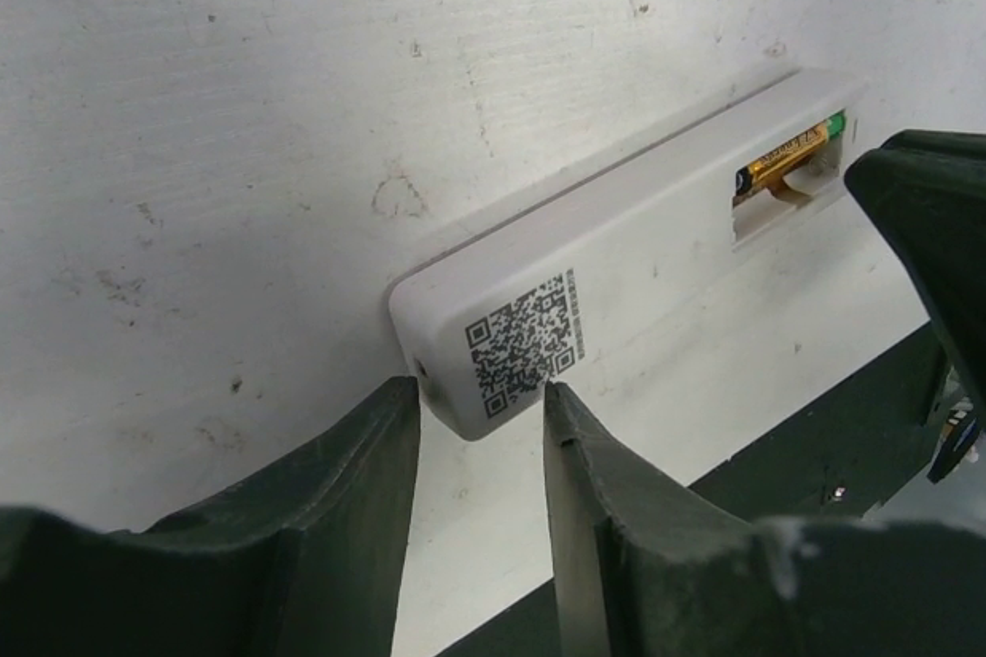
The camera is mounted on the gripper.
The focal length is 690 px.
How far laterally do the gripper fingers have to travel to be aligned with the yellow-gold battery?
A: right: 8.7 cm
B: left: 8.7 cm
A

What's the distance to the yellow-gold battery from the camera position?
A: 11.9 cm
B: 28.9 cm
C: 18.5 cm
C

